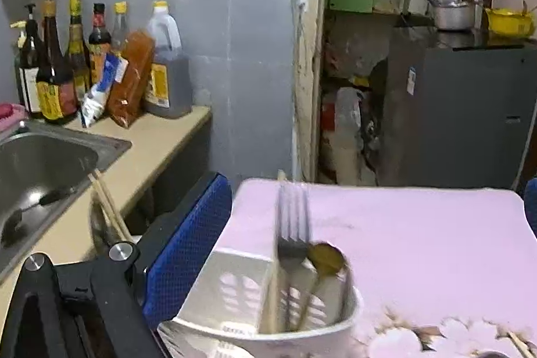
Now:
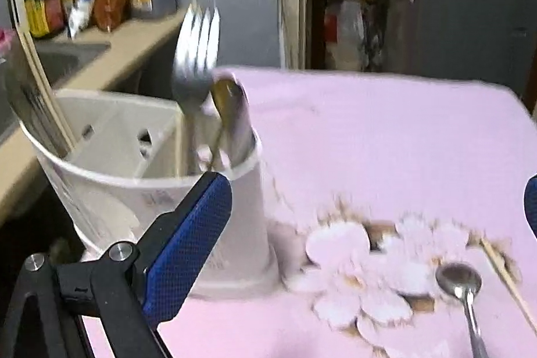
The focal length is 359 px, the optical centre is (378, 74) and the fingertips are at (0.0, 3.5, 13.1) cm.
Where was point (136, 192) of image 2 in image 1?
[260, 344]
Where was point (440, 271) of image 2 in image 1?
out of view
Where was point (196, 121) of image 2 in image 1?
[295, 276]
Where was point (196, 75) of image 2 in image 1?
[297, 239]
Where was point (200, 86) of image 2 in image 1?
[299, 251]
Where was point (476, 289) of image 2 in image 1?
out of view
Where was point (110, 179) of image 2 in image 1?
[225, 332]
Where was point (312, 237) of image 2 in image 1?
[372, 344]
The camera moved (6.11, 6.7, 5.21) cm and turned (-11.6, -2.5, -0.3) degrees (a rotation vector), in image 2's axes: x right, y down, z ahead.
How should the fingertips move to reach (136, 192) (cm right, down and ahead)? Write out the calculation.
Match in image 1: (260, 344)
Lens distortion: too large to triangulate
Depth by eye ≈ 14.8 cm
Right of the camera ≈ -12.6 cm
Down from the camera ≈ 6.1 cm
Offset = (right, down, depth) - fingertips = (-12.6, 6.1, 14.8) - (0.0, 3.5, 13.1) = (-12.6, 2.6, 1.7) cm
Between the fingers? no
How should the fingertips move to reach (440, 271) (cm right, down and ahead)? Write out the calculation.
Match in image 1: out of view, so can't triangulate
Depth by eye ≈ 25.2 cm
Right of the camera ≈ 5.0 cm
Down from the camera ≈ 15.7 cm
Offset = (right, down, depth) - fingertips = (5.0, 15.7, 25.2) - (0.0, 3.5, 13.1) = (5.0, 12.2, 12.1) cm
Between the fingers? no
